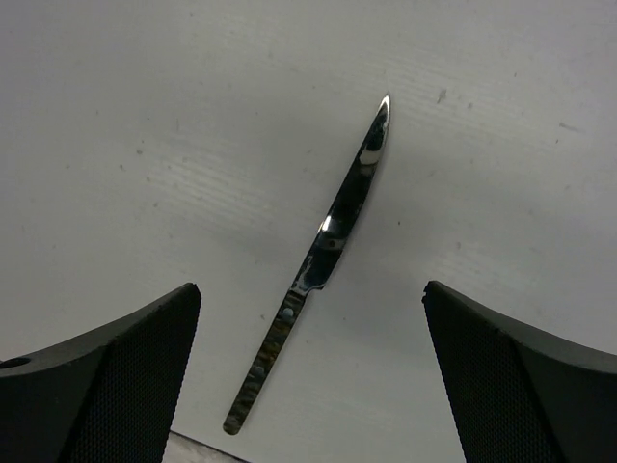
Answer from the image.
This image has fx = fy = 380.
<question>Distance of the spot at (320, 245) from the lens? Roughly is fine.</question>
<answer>Roughly 22cm</answer>
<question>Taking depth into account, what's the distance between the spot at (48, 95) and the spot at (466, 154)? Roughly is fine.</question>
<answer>Roughly 24cm</answer>
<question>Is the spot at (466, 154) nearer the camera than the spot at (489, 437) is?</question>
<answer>Nope</answer>
